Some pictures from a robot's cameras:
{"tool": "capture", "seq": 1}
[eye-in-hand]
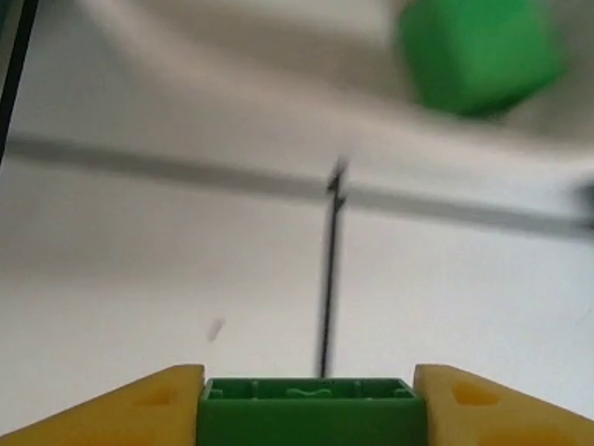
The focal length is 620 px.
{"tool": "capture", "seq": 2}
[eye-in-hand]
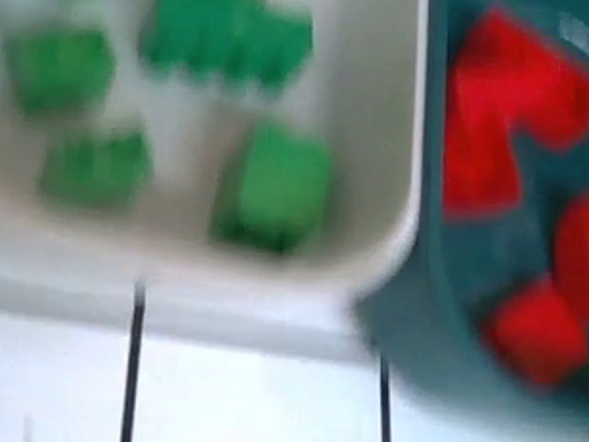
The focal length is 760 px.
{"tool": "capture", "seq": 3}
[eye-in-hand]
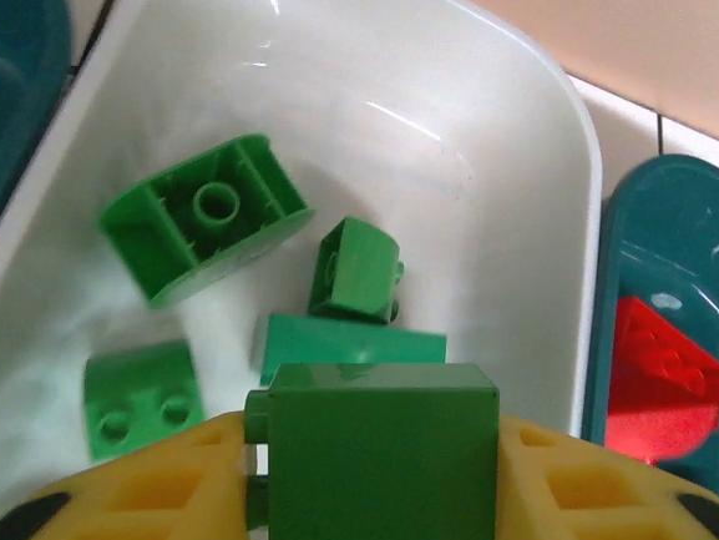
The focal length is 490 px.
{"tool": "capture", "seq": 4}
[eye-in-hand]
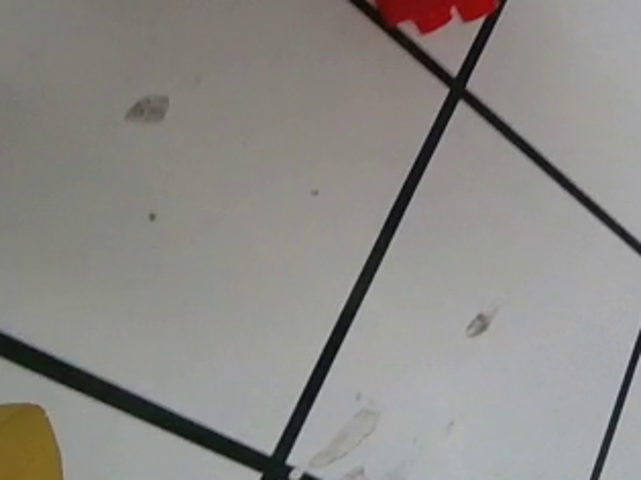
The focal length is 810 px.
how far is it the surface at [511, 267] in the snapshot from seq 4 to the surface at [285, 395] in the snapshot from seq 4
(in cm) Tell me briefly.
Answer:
Best guess: 7.1 centimetres.
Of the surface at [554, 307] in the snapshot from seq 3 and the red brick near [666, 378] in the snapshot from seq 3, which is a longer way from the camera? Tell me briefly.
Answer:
The red brick near [666, 378] in the snapshot from seq 3.
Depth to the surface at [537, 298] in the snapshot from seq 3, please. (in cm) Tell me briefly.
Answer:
It's 17.9 centimetres away.
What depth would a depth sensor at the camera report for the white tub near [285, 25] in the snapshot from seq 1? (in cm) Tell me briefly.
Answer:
The white tub near [285, 25] in the snapshot from seq 1 sits about 19.5 centimetres away.
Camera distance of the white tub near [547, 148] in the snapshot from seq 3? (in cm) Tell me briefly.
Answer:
Maybe 19.2 centimetres.
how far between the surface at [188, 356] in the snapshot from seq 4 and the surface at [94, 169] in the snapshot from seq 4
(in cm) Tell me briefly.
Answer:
Somewhere around 4.2 centimetres.
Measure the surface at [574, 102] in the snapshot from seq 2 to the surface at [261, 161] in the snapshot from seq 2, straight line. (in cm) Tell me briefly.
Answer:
Straight line: 17.3 centimetres.
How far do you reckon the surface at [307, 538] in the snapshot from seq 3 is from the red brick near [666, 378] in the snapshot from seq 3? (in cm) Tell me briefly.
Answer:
Straight line: 19.0 centimetres.
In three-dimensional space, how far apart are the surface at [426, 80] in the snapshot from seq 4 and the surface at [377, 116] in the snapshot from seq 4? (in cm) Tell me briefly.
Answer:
The distance is about 1.8 centimetres.
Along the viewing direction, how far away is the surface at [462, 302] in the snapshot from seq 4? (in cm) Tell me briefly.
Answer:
I'd estimate 20.5 centimetres.
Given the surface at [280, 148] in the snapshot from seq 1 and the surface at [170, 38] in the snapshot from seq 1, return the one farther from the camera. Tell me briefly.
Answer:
That would be the surface at [280, 148] in the snapshot from seq 1.
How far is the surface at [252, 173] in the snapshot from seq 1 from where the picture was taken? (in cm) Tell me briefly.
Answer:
Estimated at 18.7 centimetres.
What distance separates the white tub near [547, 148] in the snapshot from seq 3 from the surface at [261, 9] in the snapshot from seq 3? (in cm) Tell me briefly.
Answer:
Just about 12.0 centimetres.
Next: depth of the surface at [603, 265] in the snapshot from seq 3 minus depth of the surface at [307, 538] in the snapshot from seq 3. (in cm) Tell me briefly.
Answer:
Looks like 8.6 centimetres.
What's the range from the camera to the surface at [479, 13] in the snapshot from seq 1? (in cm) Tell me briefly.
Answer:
I'd estimate 17.6 centimetres.
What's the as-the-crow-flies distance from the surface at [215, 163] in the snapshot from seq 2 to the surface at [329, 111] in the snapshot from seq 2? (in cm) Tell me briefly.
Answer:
Approximately 5.9 centimetres.
